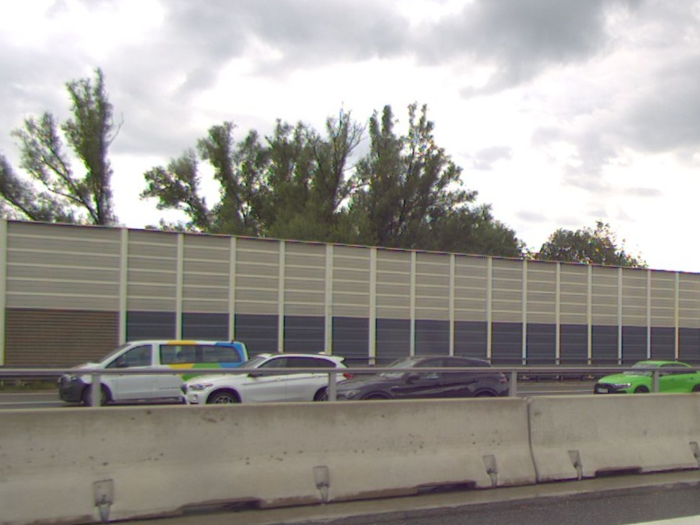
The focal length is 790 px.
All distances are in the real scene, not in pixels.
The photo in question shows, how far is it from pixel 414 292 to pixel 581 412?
1120 inches

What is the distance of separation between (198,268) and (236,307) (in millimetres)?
2101

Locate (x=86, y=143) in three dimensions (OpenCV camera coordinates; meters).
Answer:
(-14.31, -6.21, 48.35)

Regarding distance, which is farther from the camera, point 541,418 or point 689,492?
point 541,418

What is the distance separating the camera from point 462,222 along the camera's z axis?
55.5 metres

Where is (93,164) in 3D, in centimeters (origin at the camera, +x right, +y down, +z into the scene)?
(-1421, -519, 4925)

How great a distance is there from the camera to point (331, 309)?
115 feet

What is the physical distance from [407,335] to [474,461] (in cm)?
2877

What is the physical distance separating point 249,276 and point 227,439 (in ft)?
89.8

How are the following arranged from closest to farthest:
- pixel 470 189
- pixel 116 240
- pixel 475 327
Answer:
1. pixel 116 240
2. pixel 475 327
3. pixel 470 189

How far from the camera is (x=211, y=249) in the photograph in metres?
33.4

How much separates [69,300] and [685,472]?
2742 cm

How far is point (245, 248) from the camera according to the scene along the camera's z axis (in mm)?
33903

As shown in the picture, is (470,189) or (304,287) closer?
(304,287)

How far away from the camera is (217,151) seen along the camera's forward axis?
64.3 meters

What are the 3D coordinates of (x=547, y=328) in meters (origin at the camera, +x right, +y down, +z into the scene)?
(9.90, 3.14, 38.70)

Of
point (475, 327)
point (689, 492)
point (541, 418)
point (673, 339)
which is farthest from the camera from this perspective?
point (673, 339)

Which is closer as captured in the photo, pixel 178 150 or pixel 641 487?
pixel 641 487

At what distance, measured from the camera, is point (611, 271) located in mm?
40340

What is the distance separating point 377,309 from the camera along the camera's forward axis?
35.7 metres

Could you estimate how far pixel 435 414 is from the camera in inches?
289

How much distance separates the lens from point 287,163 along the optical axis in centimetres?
6211

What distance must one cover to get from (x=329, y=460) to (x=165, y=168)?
59216 millimetres
